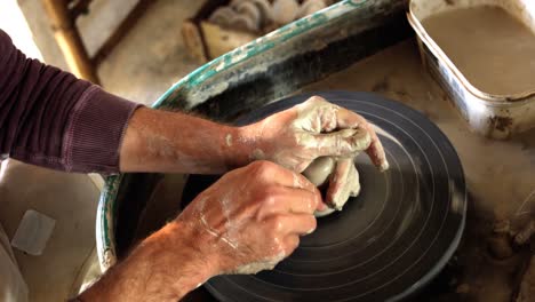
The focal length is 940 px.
Q: Please report the distance between the lens and the lump of clay. (Unit: inches)
A: 43.9 inches
